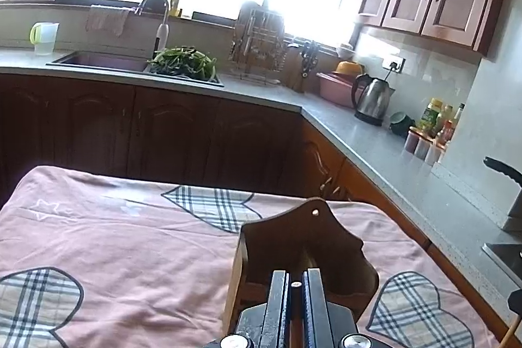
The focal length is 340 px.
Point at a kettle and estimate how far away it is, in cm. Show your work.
Position in the image: (376, 92)
Opposite edges: (351, 91), (387, 106)
Apparent span = sqrt((387 - 351)^2 + (106 - 91)^2) = 39 px
Real span ≈ 19.3 cm
Depth = focal length * real span / apparent span = 340 * 19.3 / 39 = 168.3 cm
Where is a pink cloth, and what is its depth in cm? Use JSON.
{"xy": [149, 267], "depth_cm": 42.9}
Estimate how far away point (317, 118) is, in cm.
131.5
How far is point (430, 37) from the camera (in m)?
1.114
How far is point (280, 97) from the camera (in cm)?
149.7
